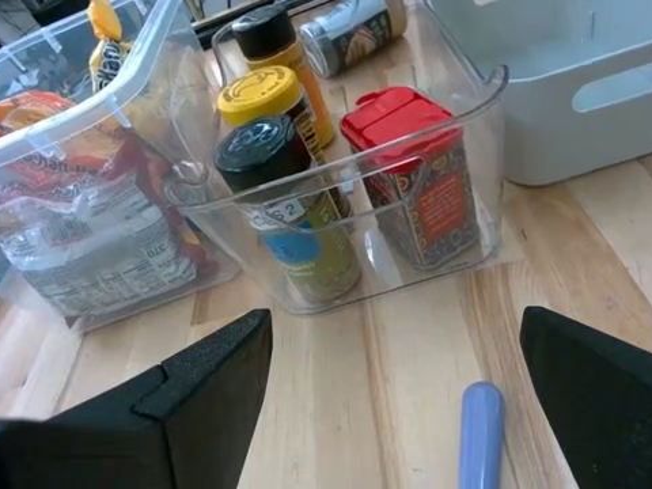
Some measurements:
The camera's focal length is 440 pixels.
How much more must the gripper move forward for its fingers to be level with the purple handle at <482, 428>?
54 mm
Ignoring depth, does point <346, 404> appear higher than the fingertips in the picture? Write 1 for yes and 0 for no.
0
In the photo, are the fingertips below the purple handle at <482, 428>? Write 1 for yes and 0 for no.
0
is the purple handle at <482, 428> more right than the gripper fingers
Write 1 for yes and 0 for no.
1
